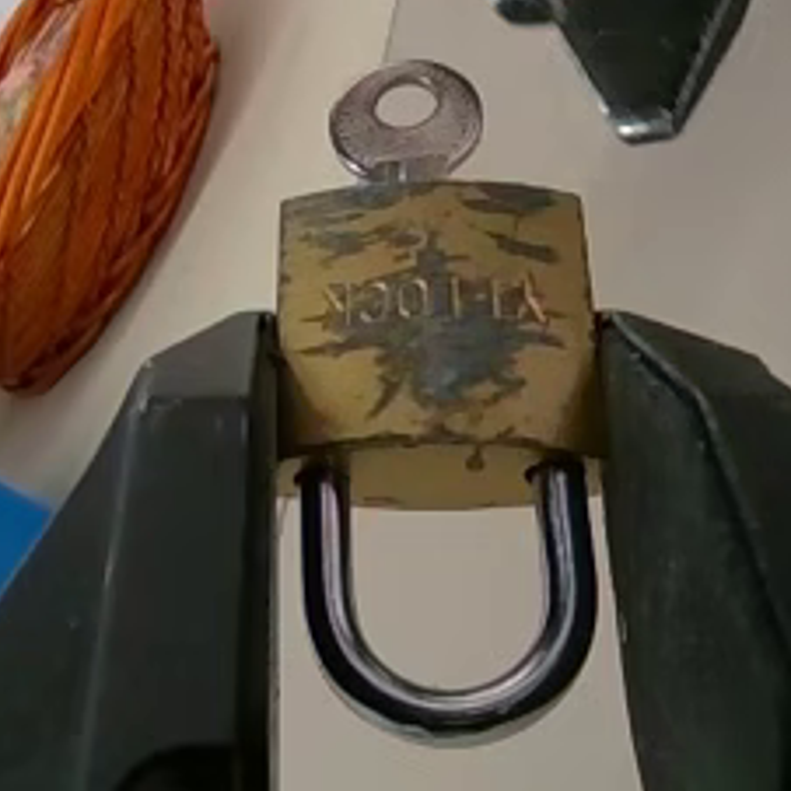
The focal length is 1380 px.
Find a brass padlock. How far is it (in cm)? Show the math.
Position in the image: (435, 302)
Opposite edges: (425, 63), (450, 738)
Size in pixels = sqrt((450 - 425)**2 + (738 - 63)**2) = 675 px
Physical size ~ 5.1 cm
Depth = focal length * physical size / size in pixels = 1380 * 5.1 / 675 = 10.4 cm
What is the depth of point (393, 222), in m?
0.101
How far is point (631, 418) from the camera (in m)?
0.088
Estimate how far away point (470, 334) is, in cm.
9.6
